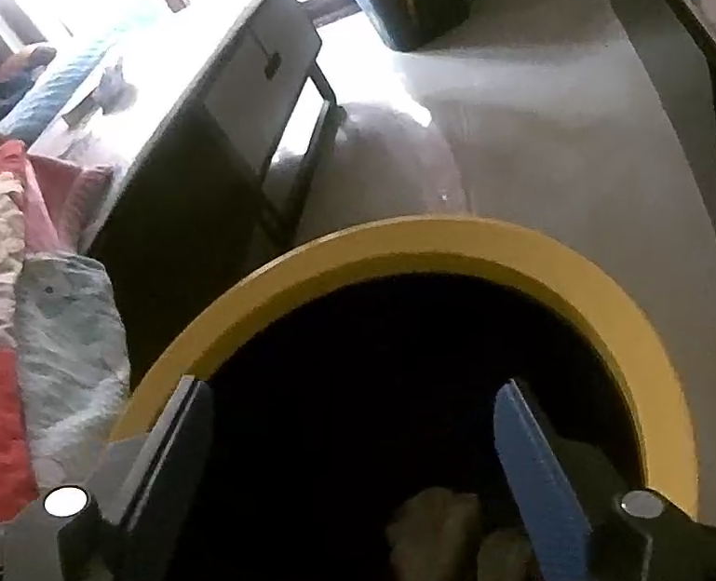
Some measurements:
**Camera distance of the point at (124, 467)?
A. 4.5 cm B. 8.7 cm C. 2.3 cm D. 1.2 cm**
B. 8.7 cm

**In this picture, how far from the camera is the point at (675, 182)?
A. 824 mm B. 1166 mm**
A. 824 mm

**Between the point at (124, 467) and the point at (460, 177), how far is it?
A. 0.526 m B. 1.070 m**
B. 1.070 m

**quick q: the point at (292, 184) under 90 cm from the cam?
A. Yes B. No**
B. No

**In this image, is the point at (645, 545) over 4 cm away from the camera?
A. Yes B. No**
A. Yes

